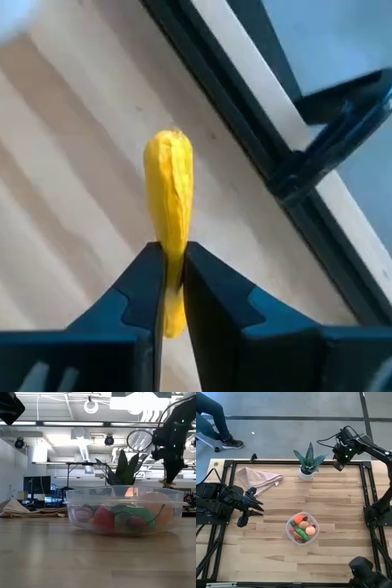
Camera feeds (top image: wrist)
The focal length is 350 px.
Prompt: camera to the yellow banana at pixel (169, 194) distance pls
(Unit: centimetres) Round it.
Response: The yellow banana at pixel (169, 194) sits about 10 centimetres away.

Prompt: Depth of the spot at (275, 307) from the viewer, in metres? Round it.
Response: I'd estimate 0.07 metres.

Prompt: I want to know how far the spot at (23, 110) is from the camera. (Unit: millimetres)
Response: Close to 215 millimetres.

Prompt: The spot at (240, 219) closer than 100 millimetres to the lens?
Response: No.

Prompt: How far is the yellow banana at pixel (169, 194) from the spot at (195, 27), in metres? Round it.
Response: About 0.16 metres apart.

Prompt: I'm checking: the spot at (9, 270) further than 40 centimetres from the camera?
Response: No.

